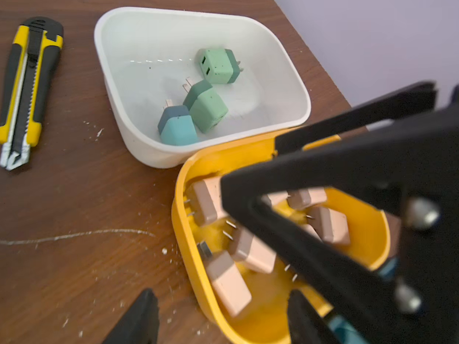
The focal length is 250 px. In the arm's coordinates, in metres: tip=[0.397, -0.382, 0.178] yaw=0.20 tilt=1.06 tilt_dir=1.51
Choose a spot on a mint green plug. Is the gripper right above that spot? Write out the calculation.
Mint green plug: pixel (207, 107)
Where the gripper would land: (145, 303)
Error right in the picture ~ 0.036 m
Error up in the picture ~ 0.183 m
Picture right, in the arm's axes = (cos(yaw), sin(yaw)) = (cos(0.20), sin(0.20)) = (0.980, 0.199)
Picture up, in the arm's axes = (-sin(yaw), cos(yaw)) = (-0.199, 0.980)
Move = error right * picture right + error up * picture up = 0.036 * (0.980, 0.199) + 0.183 * (-0.199, 0.980) = (-0.001, 0.187) m
New position = tip + move = (0.397, -0.382) + (-0.001, 0.187) = (0.396, -0.195) m
Length of the move = sqrt((-0.001)**2 + 0.187**2) = 0.187 m
Lined up (within 0.02 m)? 0.187 >= 0.02, so no
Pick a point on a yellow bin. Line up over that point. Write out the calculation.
Yellow bin: pixel (229, 156)
Where the gripper would land: (145, 303)
Error right in the picture ~ 0.060 m
Error up in the picture ~ 0.125 m
Picture right, in the arm's axes = (cos(yaw), sin(yaw)) = (cos(0.20), sin(0.20)) = (0.980, 0.199)
Picture up, in the arm's axes = (-sin(yaw), cos(yaw)) = (-0.199, 0.980)
Move = error right * picture right + error up * picture up = 0.060 * (0.980, 0.199) + 0.125 * (-0.199, 0.980) = (0.034, 0.134) m
New position = tip + move = (0.397, -0.382) + (0.034, 0.134) = (0.431, -0.248) m
Length of the move = sqrt(0.034**2 + 0.134**2) = 0.138 m
Lined up before moving (within 0.02 m)? 0.138 >= 0.02, so no
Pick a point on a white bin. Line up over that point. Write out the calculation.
White bin: pixel (148, 41)
Where the gripper would land: (145, 303)
Error right in the picture ~ -0.041 m
Error up in the picture ~ 0.259 m
Picture right, in the arm's axes = (cos(yaw), sin(yaw)) = (cos(0.20), sin(0.20)) = (0.980, 0.199)
Picture up, in the arm's axes = (-sin(yaw), cos(yaw)) = (-0.199, 0.980)
Move = error right * picture right + error up * picture up = -0.041 * (0.980, 0.199) + 0.259 * (-0.199, 0.980) = (-0.092, 0.246) m
New position = tip + move = (0.397, -0.382) + (-0.092, 0.246) = (0.305, -0.136) m
Length of the move = sqrt((-0.092)**2 + 0.246**2) = 0.263 m
Lined up before moving (within 0.02 m)? 0.263 >= 0.02, so no
